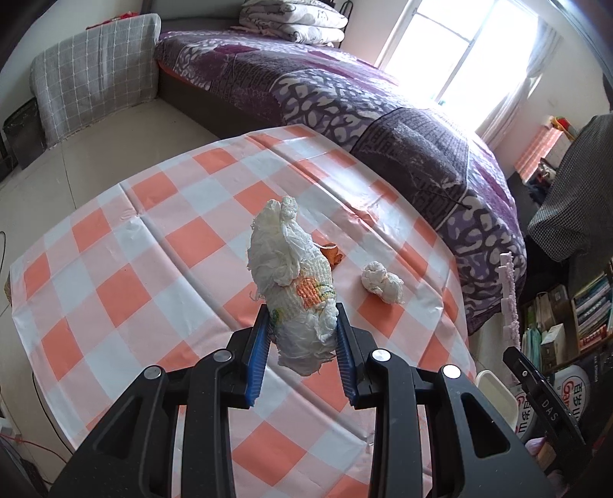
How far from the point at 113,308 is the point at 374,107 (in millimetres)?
644

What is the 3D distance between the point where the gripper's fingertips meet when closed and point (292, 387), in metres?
0.129

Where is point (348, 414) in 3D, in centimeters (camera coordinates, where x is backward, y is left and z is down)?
(-20.8, -5.0, 17.2)

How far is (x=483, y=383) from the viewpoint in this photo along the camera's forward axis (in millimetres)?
568

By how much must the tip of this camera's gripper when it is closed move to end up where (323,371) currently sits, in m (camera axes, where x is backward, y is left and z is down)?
(-0.098, -0.023, 0.090)

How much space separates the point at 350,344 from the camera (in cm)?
8.4

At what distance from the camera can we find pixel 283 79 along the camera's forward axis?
503mm

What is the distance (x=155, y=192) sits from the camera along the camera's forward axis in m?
0.279

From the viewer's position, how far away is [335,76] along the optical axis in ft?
1.918

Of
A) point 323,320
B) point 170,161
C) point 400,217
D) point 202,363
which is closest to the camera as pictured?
point 202,363

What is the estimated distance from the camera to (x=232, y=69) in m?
0.551

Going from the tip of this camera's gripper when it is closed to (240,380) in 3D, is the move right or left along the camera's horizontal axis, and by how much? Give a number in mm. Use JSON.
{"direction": "left", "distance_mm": 20}

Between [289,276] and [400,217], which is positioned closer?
[289,276]

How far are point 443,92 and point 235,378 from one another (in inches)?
105.58

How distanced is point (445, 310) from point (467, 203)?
0.843ft

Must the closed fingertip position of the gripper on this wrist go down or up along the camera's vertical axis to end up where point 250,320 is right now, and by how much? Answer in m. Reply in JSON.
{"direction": "down", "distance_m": 0.035}

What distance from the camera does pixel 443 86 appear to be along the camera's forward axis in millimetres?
1582

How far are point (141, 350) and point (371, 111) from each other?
61.9cm

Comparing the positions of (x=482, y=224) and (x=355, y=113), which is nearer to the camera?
(x=482, y=224)

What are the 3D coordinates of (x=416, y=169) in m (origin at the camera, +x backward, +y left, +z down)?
(-0.445, -0.248, -0.183)

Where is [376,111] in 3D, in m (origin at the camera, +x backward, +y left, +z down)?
(-0.479, -0.181, -0.345)

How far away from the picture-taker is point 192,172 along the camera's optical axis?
31.5cm

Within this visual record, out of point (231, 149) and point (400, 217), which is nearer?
point (231, 149)

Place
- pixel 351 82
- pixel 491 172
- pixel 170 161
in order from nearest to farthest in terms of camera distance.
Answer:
pixel 170 161, pixel 351 82, pixel 491 172

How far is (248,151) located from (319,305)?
352 millimetres

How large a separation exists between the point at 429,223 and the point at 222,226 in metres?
0.425

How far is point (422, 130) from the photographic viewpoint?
0.518m
